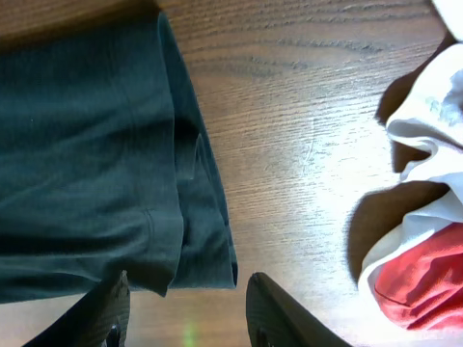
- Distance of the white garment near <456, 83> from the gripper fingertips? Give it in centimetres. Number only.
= 16.1
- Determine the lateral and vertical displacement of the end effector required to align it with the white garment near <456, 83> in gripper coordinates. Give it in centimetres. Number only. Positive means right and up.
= (12.9, 4.8)
